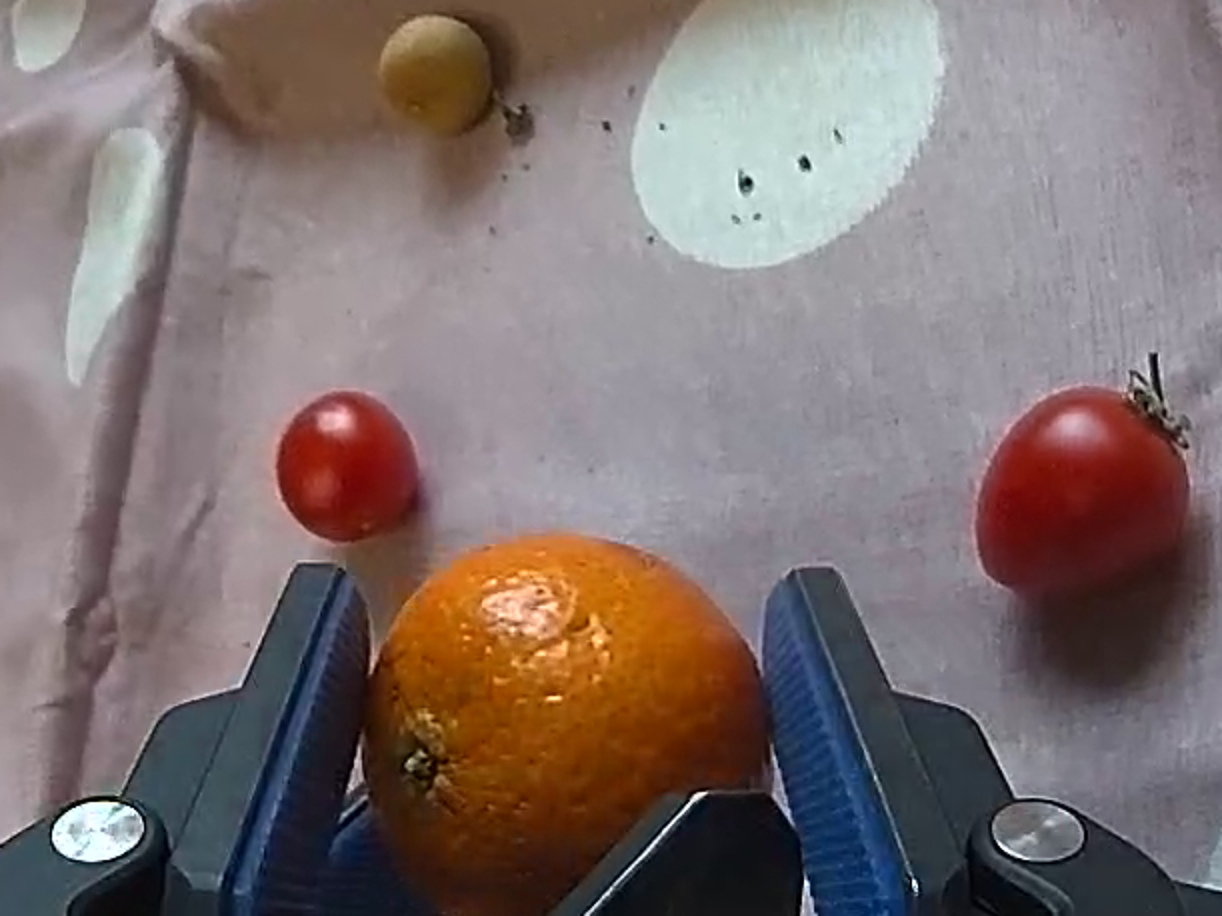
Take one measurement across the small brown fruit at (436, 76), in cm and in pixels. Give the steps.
True size ≈ 2.7 cm
Edges: (436, 15), (436, 137)
Apparent size = 137 - 15 = 122 px
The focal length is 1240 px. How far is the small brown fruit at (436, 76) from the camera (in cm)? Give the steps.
Distance = focal length * true size / apparent size = 1240 * 2.7 / 122 = 27.4 cm
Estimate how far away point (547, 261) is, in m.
0.25
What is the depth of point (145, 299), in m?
0.28
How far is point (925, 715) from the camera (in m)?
0.09
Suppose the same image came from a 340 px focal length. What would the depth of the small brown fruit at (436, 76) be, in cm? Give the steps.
Distance = focal length * true size / apparent size = 340 * 2.7 / 122 = 7.5 cm
